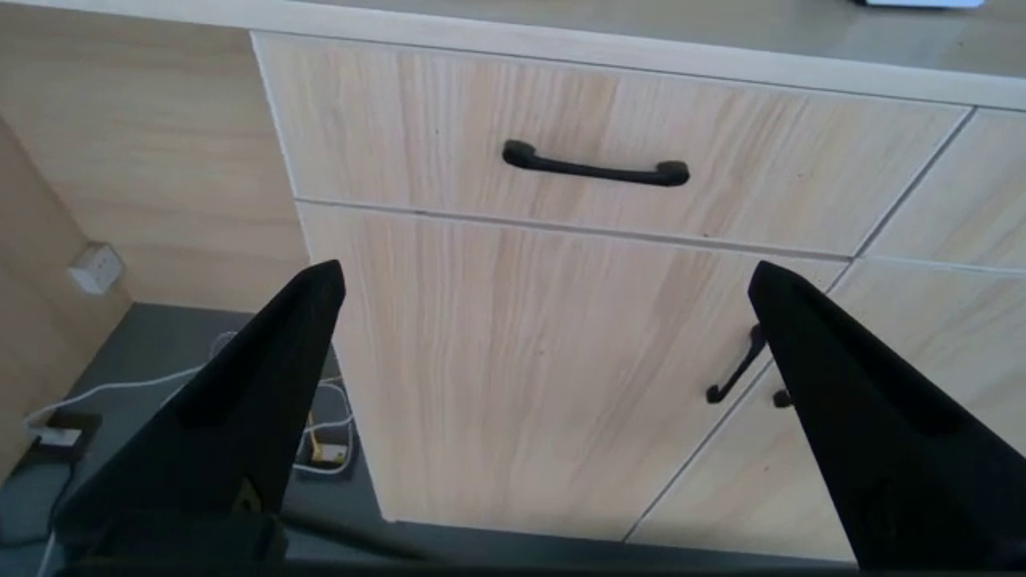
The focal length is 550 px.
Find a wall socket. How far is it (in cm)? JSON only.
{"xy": [90, 268], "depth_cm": 114.1}
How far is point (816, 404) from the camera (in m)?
0.104
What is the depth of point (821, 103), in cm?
31.2
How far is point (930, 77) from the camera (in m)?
0.299
